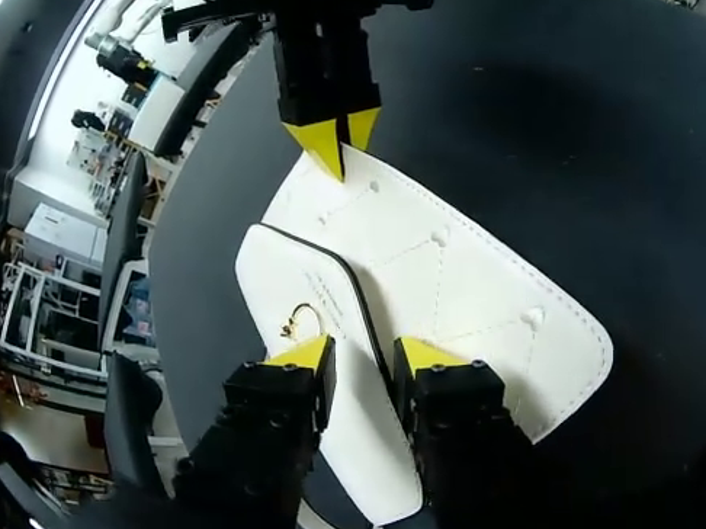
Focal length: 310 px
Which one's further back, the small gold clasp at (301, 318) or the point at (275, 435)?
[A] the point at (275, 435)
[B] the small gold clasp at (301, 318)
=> B
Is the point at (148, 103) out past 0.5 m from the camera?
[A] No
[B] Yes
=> B
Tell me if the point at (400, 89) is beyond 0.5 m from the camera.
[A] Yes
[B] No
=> B
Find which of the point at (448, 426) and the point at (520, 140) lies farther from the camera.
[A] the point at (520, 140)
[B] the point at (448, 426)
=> A
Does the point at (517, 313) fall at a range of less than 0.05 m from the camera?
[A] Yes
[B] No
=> B
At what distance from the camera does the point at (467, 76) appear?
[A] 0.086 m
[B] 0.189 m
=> B
